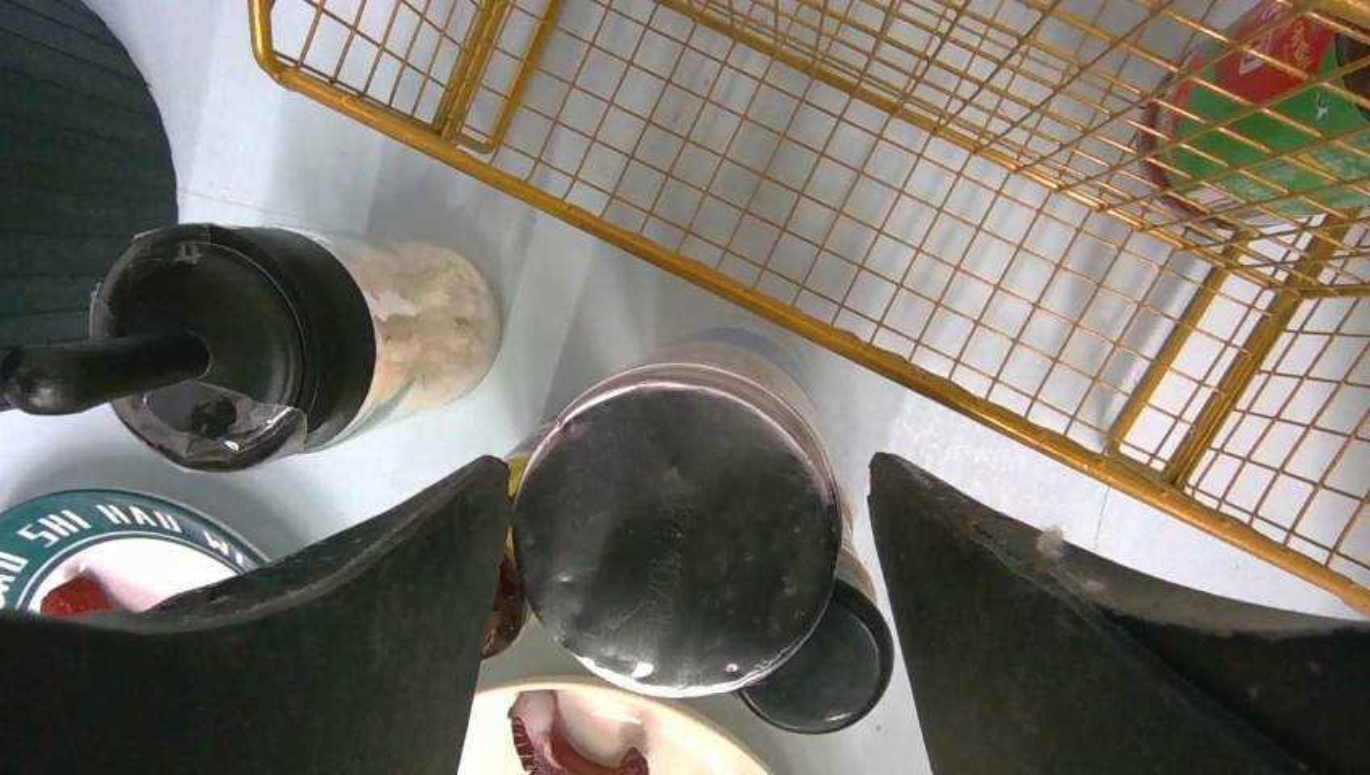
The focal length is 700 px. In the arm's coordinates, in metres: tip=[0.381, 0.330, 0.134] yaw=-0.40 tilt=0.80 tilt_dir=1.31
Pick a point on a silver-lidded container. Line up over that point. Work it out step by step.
Silver-lidded container: at (677, 515)
Where the gripper would land: (688, 470)
Error right in the image: about 0.004 m
Error up in the image: about -0.001 m
Image right, in the arm's axes = (cos(yaw), sin(yaw)) = (cos(-0.40), sin(-0.40)) = (0.921, -0.389)
Image up, in the arm's axes = (-sin(yaw), cos(yaw)) = (0.389, 0.921)
Move = error right * image right + error up * image up = 0.004 * (0.921, -0.389) + (-0.001) * (0.389, 0.921) = (0.003, -0.002) m
New position = tip + move = (0.381, 0.330) + (0.003, -0.002) = (0.384, 0.328) m
Length of the move = sqrt(0.003^2 + (-0.002)^2) = 0.004 m
Already lined up (within 0.02 m)? 0.004 < 0.02, so yes
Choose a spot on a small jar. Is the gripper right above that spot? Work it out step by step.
Small jar: at (344, 326)
Where the gripper would land: (688, 470)
Error right in the image: about -0.089 m
Error up in the image: about 0.031 m
Image right, in the arm's axes = (cos(yaw), sin(yaw)) = (cos(-0.40), sin(-0.40)) = (0.921, -0.389)
Image up, in the arm's axes = (-sin(yaw), cos(yaw)) = (0.389, 0.921)
Move = error right * image right + error up * image up = -0.089 * (0.921, -0.389) + 0.031 * (0.389, 0.921) = (-0.070, 0.063) m
New position = tip + move = (0.381, 0.330) + (-0.070, 0.063) = (0.311, 0.393) m
Length of the move = sqrt((-0.070)^2 + 0.063^2) = 0.094 m
Lined up (within 0.02 m)? 0.094 >= 0.02, so no
